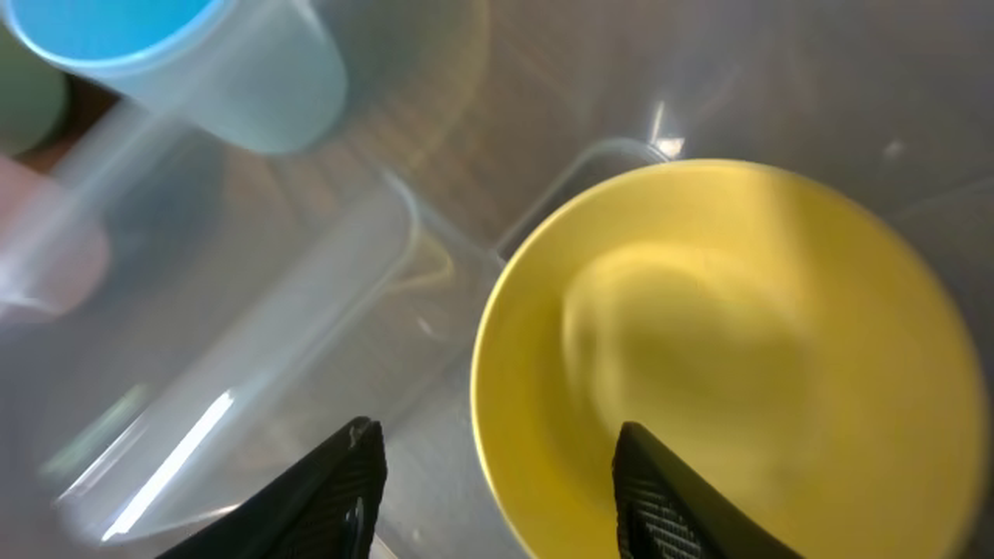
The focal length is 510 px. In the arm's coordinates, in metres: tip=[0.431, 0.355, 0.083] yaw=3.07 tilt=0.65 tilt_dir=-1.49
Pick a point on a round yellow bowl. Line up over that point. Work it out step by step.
Round yellow bowl: at (716, 311)
Spot straight below the gripper: (511, 438)
Offset right in the image ≈ 0.064 m
Offset up in the image ≈ 0.039 m
Image right, in the arm's axes = (cos(yaw), sin(yaw)) = (cos(3.07), sin(3.07)) = (-0.997, 0.072)
Image up, in the arm's axes = (-sin(yaw), cos(yaw)) = (-0.072, -0.997)
Move = offset right × image right + offset up × image up = 0.064 × (-0.997, 0.072) + 0.039 × (-0.072, -0.997) = (-0.067, -0.034) m
Goal = tip + move = (0.431, 0.355) + (-0.067, -0.034) = (0.364, 0.321) m
Length of the move = √((-0.067)² + (-0.034)²) = 0.075 m
Lined up before moving (within 0.02 m)? 0.075 ≥ 0.02, so no
